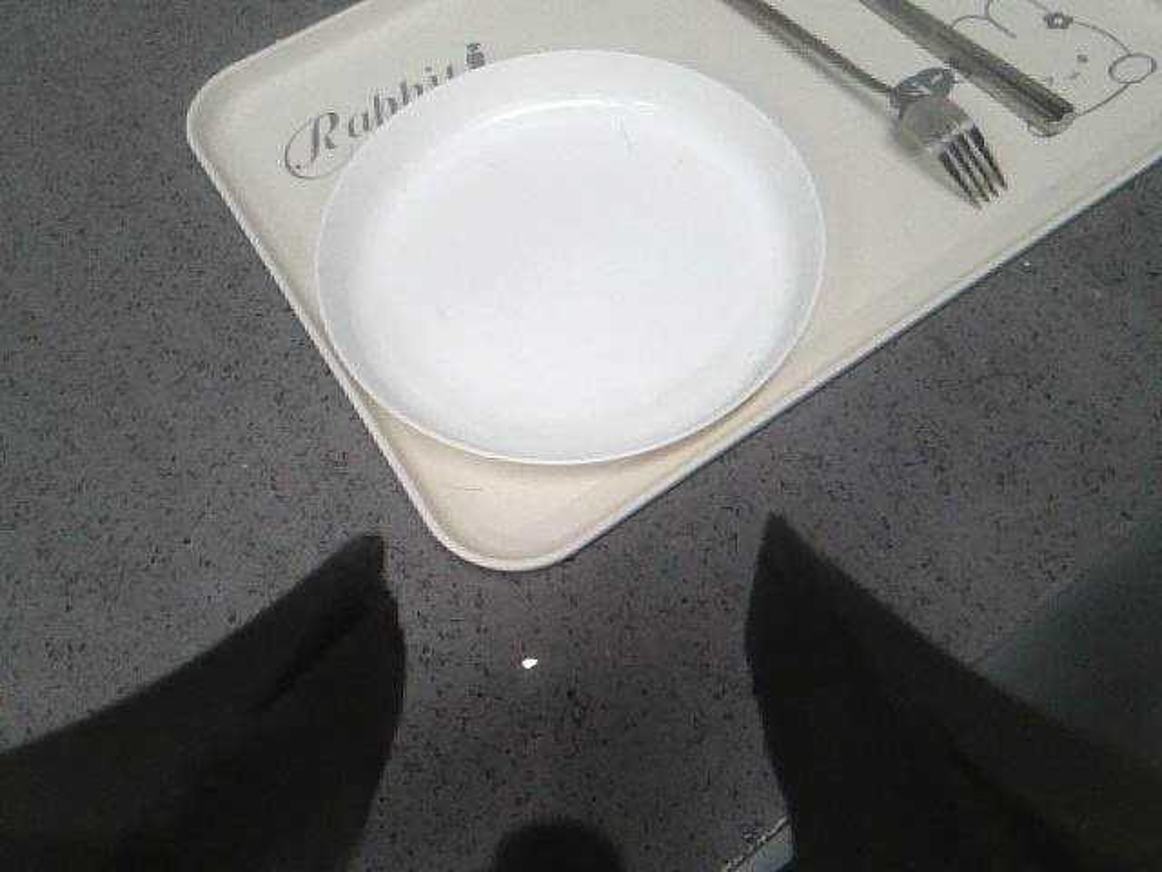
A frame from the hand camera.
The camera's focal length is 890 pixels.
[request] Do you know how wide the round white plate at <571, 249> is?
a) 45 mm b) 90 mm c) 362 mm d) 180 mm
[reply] d)
